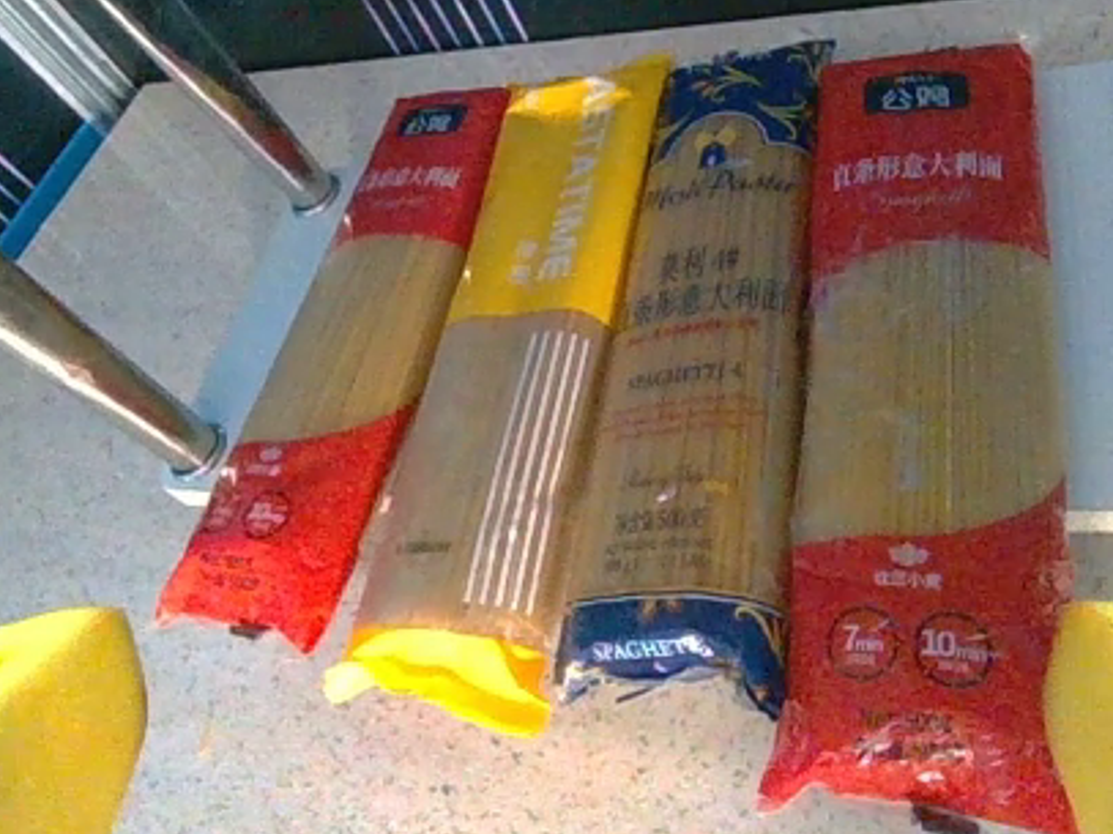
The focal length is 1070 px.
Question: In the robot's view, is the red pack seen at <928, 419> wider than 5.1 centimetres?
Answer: yes

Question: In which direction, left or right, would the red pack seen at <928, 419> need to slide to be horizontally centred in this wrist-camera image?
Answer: left

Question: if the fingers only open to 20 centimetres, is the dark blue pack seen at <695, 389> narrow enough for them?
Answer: yes

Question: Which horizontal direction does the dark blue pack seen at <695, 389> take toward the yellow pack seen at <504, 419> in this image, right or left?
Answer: left

